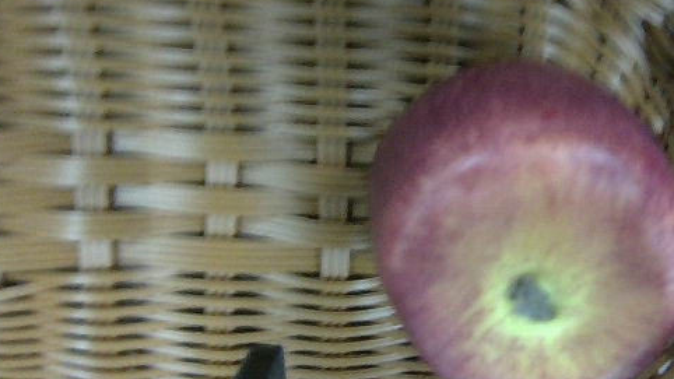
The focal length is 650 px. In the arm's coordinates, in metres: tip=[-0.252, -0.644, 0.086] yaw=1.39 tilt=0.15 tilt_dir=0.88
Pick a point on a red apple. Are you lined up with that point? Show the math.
Red apple: at (532, 216)
Going straight down, the gripper lands at: (477, 355)
Gap right in the image: about 0.013 m
Gap up in the image: about 0.036 m
Image right, in the arm's axes = (cos(yaw), sin(yaw)) = (cos(1.39), sin(1.39)) = (0.180, 0.984)
Image up, in the arm's axes = (-sin(yaw), cos(yaw)) = (-0.984, 0.180)
Move = gap right * image right + gap up * image up = 0.013 * (0.180, 0.984) + 0.036 * (-0.984, 0.180) = (-0.033, 0.019) m
Goal = tip + move = (-0.252, -0.644) + (-0.033, 0.019) = (-0.285, -0.625) m
Length of the move = sqrt((-0.033)^2 + 0.019^2) = 0.038 m
Lined up (within 0.02 m)? 0.038 >= 0.02, so no
